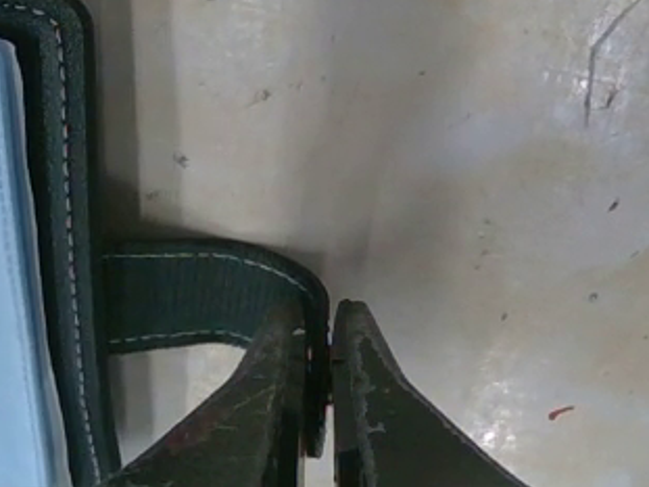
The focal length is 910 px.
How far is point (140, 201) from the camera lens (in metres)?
0.153

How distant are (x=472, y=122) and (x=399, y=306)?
3.7 cm

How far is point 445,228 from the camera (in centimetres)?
15.0

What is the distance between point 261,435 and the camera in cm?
9.0

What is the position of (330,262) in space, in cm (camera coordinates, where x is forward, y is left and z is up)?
(15.6, -0.1, -0.3)

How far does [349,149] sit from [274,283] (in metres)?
0.027

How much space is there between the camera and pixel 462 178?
145 mm

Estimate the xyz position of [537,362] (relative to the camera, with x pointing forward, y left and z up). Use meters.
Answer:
(0.163, -0.038, -0.021)

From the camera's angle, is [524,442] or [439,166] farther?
[524,442]

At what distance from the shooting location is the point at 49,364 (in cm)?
15.4

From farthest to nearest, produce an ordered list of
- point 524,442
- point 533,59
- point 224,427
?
point 524,442 > point 533,59 > point 224,427

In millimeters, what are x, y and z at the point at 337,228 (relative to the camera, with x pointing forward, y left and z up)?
(152, -2, 3)

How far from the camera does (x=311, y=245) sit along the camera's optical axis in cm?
15.4

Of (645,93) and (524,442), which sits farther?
(524,442)

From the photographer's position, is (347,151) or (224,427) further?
(347,151)

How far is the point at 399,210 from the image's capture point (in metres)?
0.149

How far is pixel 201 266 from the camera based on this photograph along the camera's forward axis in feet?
0.504

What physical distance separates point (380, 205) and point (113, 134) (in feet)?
0.148

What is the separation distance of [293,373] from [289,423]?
17 mm

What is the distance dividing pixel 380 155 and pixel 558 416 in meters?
0.063

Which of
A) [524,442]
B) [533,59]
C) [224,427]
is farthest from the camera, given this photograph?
[524,442]

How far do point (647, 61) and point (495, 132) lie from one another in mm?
25

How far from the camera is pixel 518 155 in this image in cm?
14.2
